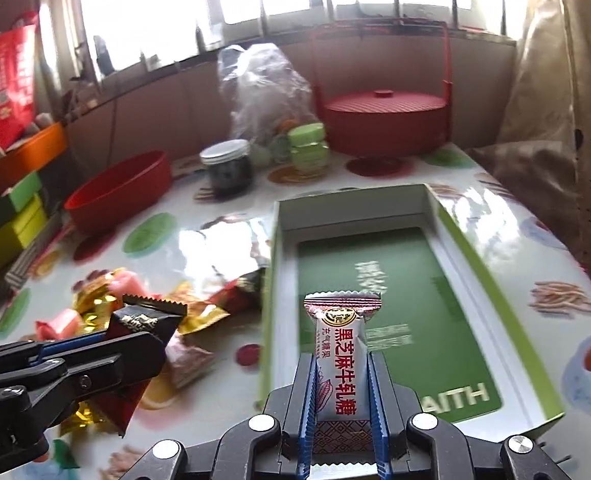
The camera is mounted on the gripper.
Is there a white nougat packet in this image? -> Yes.
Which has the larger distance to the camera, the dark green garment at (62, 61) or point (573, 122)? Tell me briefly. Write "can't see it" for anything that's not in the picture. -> can't see it
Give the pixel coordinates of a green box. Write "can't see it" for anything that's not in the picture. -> (487, 285)
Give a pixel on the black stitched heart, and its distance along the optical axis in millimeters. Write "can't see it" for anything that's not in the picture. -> can't see it
